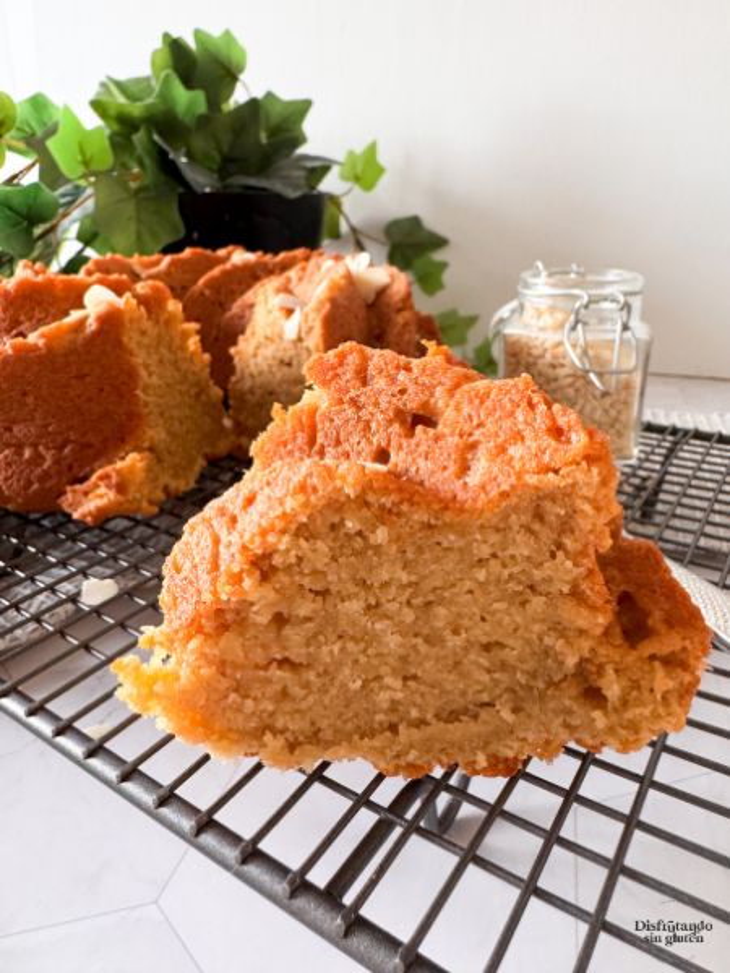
1. Distance of the black plant pot @ x=250, y=221 relative to the green leaf @ x=151, y=109? Tell me briefly.
It's about 0.073 meters.
2. What is the distance between the camera and the glass jar with metal clamp lid @ x=581, y=344? Tell me briefly.
0.519 meters, roughly.
3. Who's closer to the camera, the point at x=291, y=644 or the green leaf @ x=151, y=109? Tell me briefly.
The point at x=291, y=644 is closer to the camera.
4. Which is closer to the camera if you compare the point at x=336, y=119 and the black plant pot @ x=250, y=221? Tell me briefly.
Pretty sure it's the black plant pot @ x=250, y=221.
